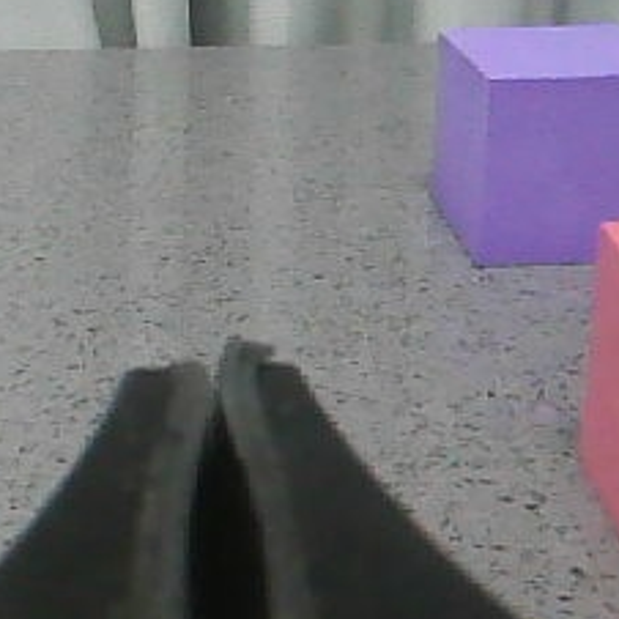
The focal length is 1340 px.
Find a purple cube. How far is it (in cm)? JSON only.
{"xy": [562, 121], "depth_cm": 39.3}
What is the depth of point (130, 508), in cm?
9.0
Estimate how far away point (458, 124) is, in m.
0.43
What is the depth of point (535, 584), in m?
0.26
